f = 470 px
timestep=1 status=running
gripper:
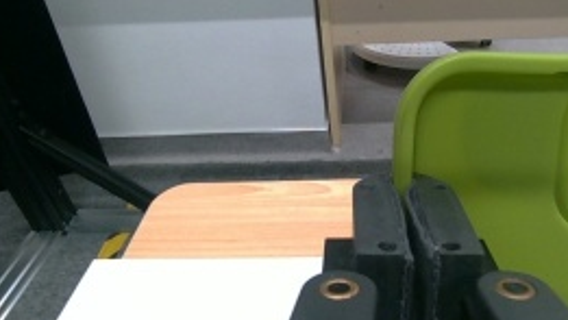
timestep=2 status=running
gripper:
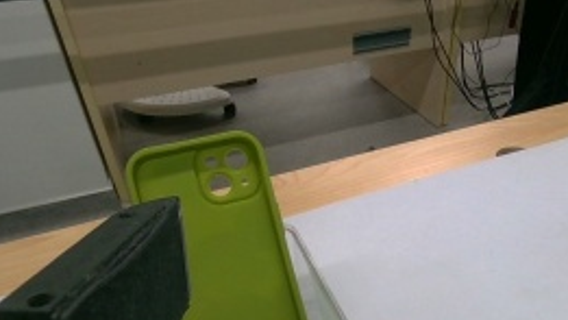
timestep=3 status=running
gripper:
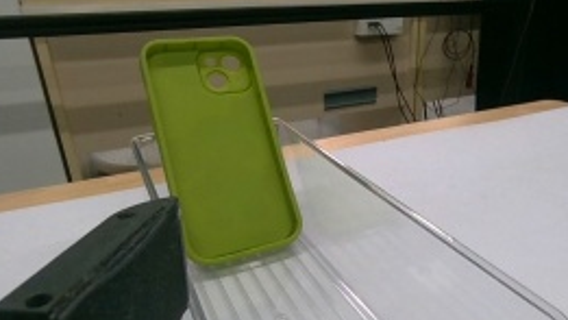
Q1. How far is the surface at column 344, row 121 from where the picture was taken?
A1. 1746 millimeters.

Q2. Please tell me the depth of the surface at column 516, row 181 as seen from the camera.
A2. 393 millimeters.

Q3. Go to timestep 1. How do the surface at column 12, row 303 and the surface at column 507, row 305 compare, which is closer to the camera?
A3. The surface at column 507, row 305.

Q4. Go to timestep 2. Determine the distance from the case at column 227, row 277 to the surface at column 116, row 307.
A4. 209 millimeters.

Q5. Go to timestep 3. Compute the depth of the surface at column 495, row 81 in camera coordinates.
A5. 1561 millimeters.

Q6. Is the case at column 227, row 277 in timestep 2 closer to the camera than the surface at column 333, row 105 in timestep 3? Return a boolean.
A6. True

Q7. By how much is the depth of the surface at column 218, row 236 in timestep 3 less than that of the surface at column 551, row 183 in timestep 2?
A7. 120 millimeters.

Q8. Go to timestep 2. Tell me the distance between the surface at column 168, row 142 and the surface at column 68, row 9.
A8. 691 millimeters.

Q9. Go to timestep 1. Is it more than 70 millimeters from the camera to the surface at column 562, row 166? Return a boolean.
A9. True

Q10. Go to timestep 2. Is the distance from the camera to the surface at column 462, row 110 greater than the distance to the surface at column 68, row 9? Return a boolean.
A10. True

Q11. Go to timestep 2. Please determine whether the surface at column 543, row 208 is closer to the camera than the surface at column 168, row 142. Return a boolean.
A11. True

